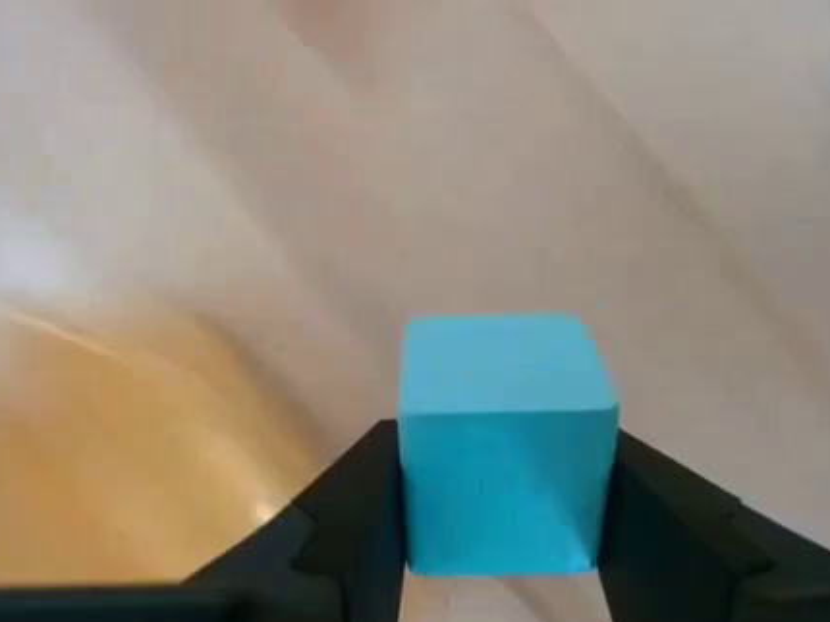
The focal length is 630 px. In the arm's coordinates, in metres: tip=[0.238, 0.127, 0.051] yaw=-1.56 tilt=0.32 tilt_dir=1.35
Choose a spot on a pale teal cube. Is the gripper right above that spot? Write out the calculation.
Pale teal cube: pixel (508, 445)
Where the gripper would land: (499, 449)
Offset right in the image: about 0.006 m
Offset up in the image: about 0.012 m
Image right, in the arm's axes = (cos(yaw), sin(yaw)) = (cos(-1.56), sin(-1.56)) = (0.011, -1.000)
Image up, in the arm's axes = (-sin(yaw), cos(yaw)) = (1.000, 0.011)
Move = offset right * image right + offset up * image up = 0.006 * (0.011, -1.000) + 0.012 * (1.000, 0.011) = (0.012, -0.006) m
Goal = tip + move = (0.238, 0.127) + (0.012, -0.006) = (0.250, 0.121) m
Distance to move = sqrt(0.012^2 + (-0.006)^2) = 0.013 m
Lined up (within 0.02 m)? 0.013 < 0.02, so yes
